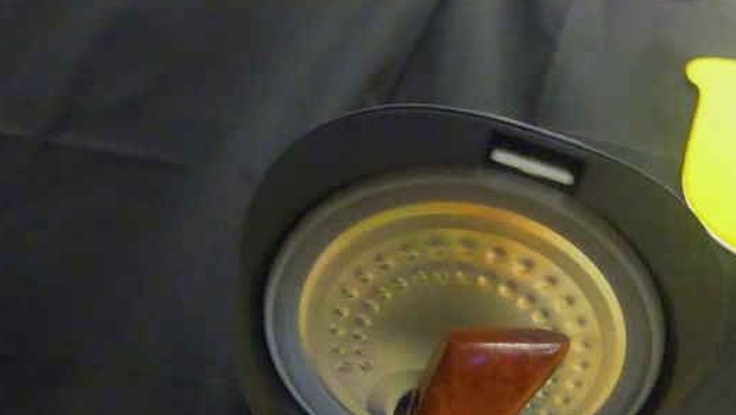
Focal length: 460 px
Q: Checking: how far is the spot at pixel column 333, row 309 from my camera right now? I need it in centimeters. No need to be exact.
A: 21 cm
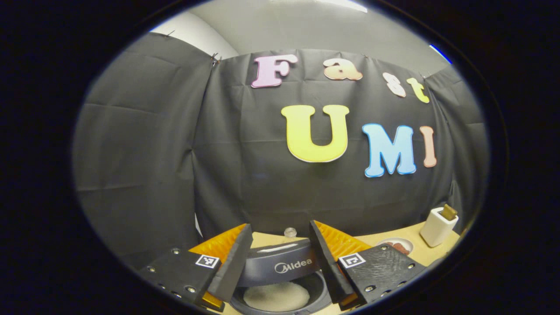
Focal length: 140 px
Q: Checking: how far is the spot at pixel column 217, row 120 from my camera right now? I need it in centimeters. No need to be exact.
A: 74 cm
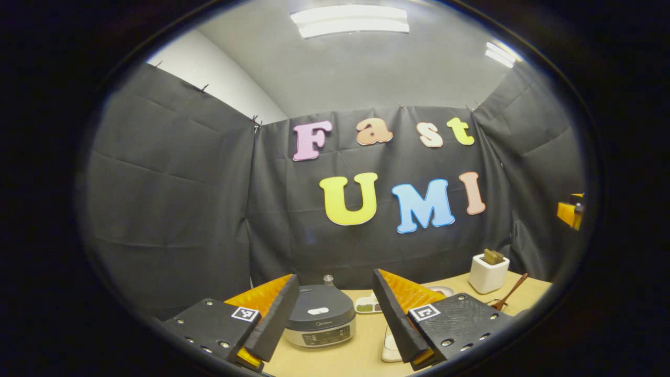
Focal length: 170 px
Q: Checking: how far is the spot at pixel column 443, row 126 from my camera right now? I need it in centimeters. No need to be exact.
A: 99 cm
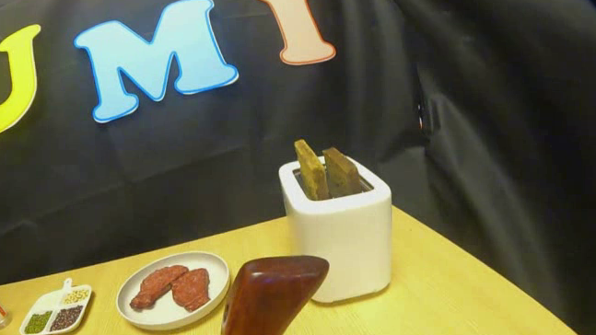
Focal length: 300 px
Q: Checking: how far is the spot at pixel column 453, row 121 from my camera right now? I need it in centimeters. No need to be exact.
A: 72 cm
